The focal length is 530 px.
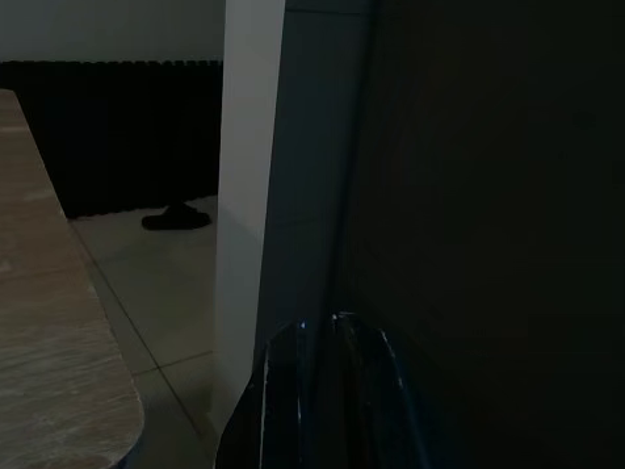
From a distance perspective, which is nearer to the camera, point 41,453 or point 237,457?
point 237,457

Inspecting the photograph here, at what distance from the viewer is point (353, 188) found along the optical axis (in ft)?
2.33

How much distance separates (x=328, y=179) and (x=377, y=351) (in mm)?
617

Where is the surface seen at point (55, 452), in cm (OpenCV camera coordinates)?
(-9.5, 8.0, 18.9)

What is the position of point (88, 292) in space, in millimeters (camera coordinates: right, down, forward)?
(-127, 33, 290)

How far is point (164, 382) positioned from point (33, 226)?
73.9 centimetres

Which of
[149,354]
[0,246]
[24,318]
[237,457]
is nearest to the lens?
[237,457]

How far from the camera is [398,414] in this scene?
7.6cm

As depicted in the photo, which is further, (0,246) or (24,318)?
(0,246)

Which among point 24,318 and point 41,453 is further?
point 24,318

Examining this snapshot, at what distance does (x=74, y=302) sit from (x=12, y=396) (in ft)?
0.24

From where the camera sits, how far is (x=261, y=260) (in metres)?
0.71

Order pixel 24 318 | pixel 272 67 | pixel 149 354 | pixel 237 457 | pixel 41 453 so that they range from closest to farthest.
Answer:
1. pixel 237 457
2. pixel 41 453
3. pixel 24 318
4. pixel 272 67
5. pixel 149 354

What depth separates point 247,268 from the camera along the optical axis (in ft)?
2.45

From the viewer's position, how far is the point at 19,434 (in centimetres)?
19.4

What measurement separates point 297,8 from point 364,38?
9.9 centimetres

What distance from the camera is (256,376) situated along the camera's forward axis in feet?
0.29

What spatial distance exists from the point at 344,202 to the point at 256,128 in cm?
16.7

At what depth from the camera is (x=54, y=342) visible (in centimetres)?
24.7

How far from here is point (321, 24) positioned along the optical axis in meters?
0.58

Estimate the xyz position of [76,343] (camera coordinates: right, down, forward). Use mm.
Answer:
(-114, 53, 248)

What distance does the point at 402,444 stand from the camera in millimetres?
71

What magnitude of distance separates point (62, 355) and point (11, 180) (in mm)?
240
